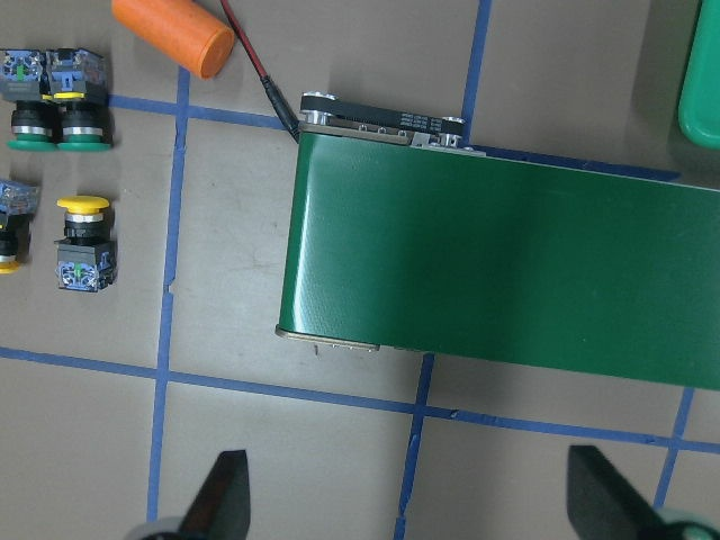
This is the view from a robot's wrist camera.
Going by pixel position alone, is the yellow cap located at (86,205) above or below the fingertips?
above
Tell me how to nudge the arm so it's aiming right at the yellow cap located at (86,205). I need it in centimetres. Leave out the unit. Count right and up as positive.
-24.3, 8.1
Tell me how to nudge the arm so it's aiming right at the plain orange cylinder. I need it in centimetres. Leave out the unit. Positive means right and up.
-15.4, 21.3
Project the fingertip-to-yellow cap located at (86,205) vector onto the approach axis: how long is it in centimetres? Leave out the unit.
27.8
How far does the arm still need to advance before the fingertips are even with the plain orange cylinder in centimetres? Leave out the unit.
25.4
